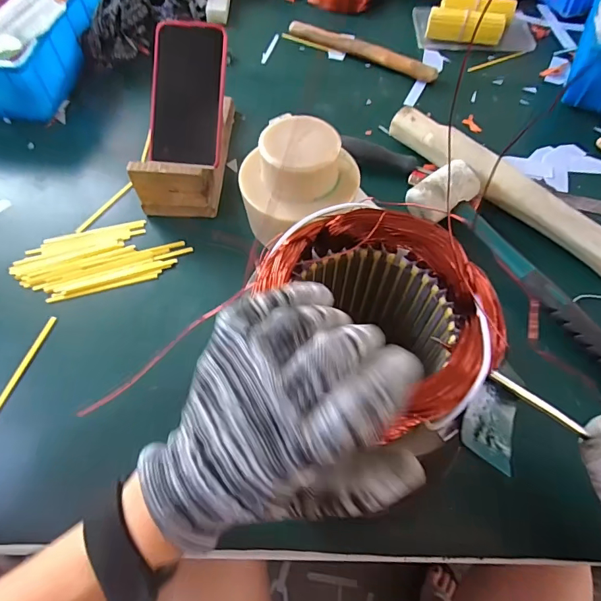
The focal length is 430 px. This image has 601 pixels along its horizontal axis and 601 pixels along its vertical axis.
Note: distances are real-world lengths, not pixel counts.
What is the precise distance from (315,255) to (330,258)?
0.012 metres

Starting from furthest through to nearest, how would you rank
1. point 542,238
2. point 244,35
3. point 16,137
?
point 244,35 → point 16,137 → point 542,238

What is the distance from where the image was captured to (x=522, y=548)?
13.71 inches

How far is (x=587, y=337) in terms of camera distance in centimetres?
39.0

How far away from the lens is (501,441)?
0.224 m

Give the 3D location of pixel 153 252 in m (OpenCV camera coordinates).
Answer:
(-0.159, -0.052, 0.463)

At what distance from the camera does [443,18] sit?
0.646 m

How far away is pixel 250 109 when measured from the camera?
0.595 m

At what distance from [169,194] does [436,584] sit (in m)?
0.912

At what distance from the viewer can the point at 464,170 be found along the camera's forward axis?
0.454 metres

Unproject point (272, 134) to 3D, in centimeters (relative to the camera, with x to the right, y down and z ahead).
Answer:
(-2.5, -14.7, 37.7)

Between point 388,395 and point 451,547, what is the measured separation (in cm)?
29.4

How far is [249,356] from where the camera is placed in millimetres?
188

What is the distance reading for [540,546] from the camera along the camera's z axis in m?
0.341

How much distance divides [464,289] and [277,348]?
0.420 ft

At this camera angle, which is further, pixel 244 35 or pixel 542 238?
pixel 244 35

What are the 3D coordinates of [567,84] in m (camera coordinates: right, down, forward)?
(0.366, -0.296, 0.586)

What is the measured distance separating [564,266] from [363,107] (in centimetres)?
33.2

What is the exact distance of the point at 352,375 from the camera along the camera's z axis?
0.173 metres

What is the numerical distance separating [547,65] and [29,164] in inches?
30.02

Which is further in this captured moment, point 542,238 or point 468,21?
point 468,21

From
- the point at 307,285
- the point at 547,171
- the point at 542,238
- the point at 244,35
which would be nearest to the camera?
the point at 307,285

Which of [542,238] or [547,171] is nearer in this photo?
[542,238]
